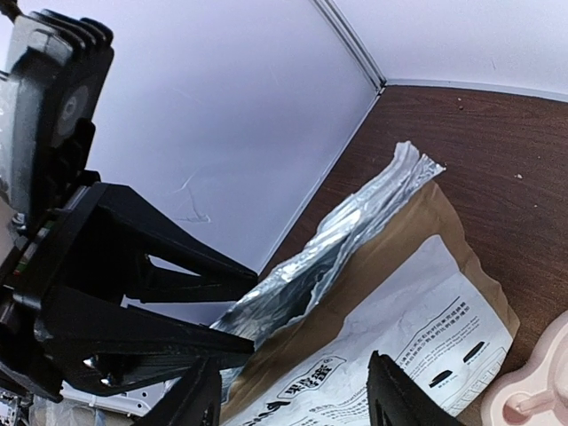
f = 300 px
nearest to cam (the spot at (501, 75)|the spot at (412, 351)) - the spot at (412, 351)
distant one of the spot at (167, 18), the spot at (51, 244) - the spot at (167, 18)
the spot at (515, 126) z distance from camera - 384 millimetres
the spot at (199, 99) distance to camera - 495 millimetres
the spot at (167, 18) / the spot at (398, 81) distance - 515 millimetres
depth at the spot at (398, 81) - 633 millimetres
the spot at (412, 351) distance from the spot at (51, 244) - 174 millimetres
